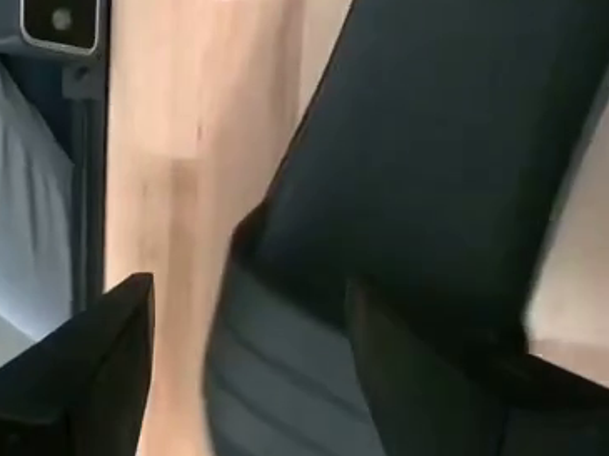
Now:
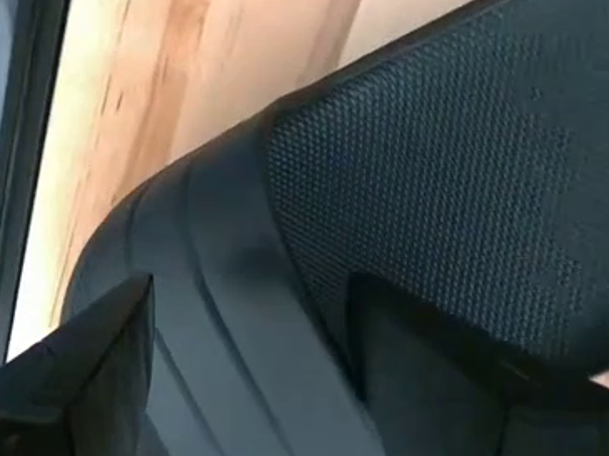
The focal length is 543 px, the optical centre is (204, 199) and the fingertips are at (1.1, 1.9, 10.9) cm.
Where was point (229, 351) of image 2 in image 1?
[248, 413]
